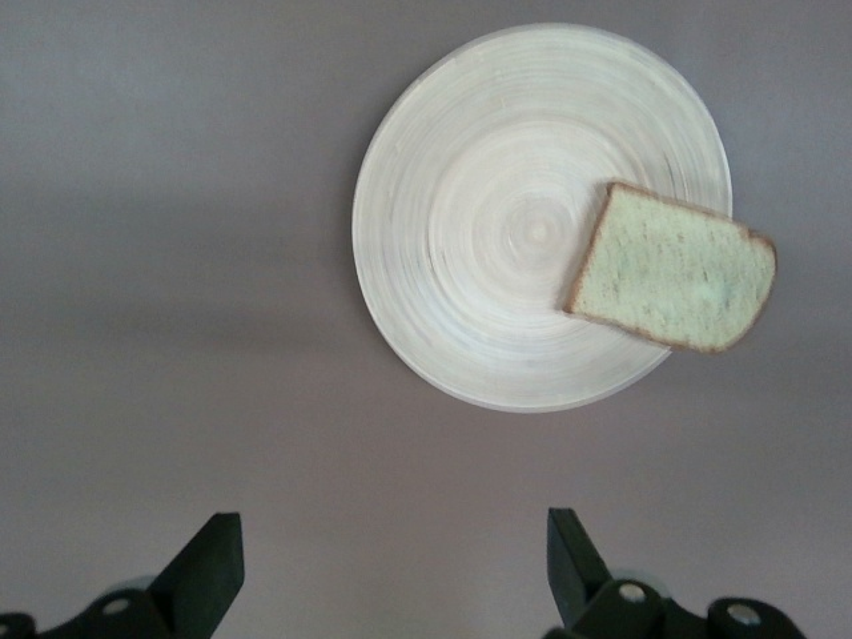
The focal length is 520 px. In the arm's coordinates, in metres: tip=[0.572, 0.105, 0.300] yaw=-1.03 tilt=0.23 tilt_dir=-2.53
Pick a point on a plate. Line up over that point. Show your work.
Plate: pixel (493, 160)
Where the gripper would land: (411, 296)
Gap right in the image ≈ 0.068 m
Gap up in the image ≈ 0.107 m
Image right, in the arm's axes = (cos(yaw), sin(yaw)) = (cos(-1.03), sin(-1.03)) = (0.515, -0.857)
Image up, in the arm's axes = (-sin(yaw), cos(yaw)) = (0.857, 0.515)
Move = gap right * image right + gap up * image up = 0.068 * (0.515, -0.857) + 0.107 * (0.857, 0.515) = (0.127, -0.003) m
Goal = tip + move = (0.572, 0.105) + (0.127, -0.003) = (0.699, 0.102) m
Length of the move = sqrt(0.127^2 + (-0.003)^2) = 0.127 m
Lined up already (within 0.02 m)? 0.127 >= 0.02, so no
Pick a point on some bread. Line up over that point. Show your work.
Bread: pixel (675, 273)
Where the gripper would land: (411, 296)
Gap right in the image ≈ 0.211 m
Gap up in the image ≈ 0.019 m
Image right, in the arm's axes = (cos(yaw), sin(yaw)) = (cos(-1.03), sin(-1.03)) = (0.515, -0.857)
Image up, in the arm's axes = (-sin(yaw), cos(yaw)) = (0.857, 0.515)
Move = gap right * image right + gap up * image up = 0.211 * (0.515, -0.857) + 0.019 * (0.857, 0.515) = (0.125, -0.171) m
Goal = tip + move = (0.572, 0.105) + (0.125, -0.171) = (0.697, -0.066) m
Length of the move = sqrt(0.125^2 + (-0.171)^2) = 0.212 m
Lined up already (within 0.02 m)? 0.212 >= 0.02, so no
